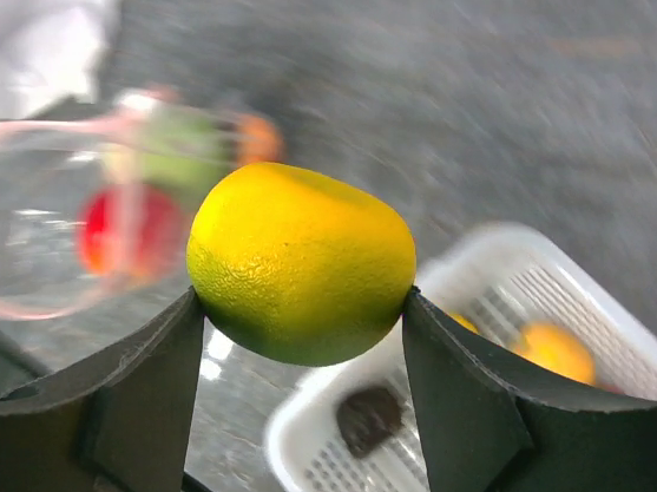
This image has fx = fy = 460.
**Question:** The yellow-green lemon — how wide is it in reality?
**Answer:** About 6.6 centimetres.

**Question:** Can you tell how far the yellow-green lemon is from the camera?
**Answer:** About 12.3 centimetres.

